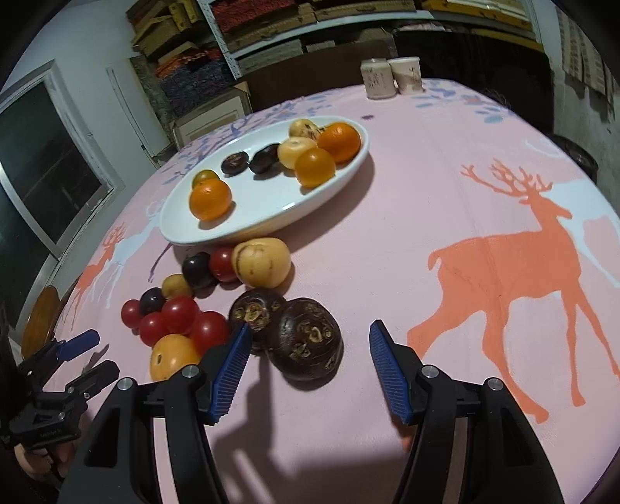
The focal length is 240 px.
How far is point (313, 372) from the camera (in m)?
0.108
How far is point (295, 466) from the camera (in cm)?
8.9
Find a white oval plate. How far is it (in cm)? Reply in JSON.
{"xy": [248, 229], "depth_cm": 16.4}
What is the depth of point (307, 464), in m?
0.089
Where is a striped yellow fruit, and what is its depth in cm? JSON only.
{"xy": [262, 262], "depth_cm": 14.6}
